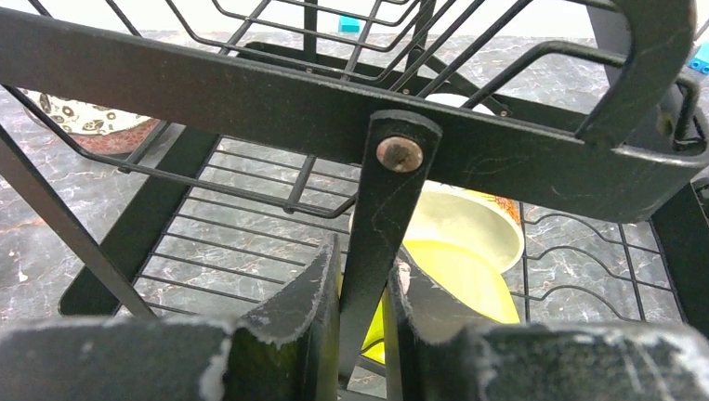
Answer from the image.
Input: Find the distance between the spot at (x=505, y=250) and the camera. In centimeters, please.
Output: 23.9 centimeters
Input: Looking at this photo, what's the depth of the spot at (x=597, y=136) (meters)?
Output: 0.076 meters
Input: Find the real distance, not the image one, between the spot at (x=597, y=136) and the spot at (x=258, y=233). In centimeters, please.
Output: 28.9 centimeters
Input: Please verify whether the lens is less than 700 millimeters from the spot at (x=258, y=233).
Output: Yes
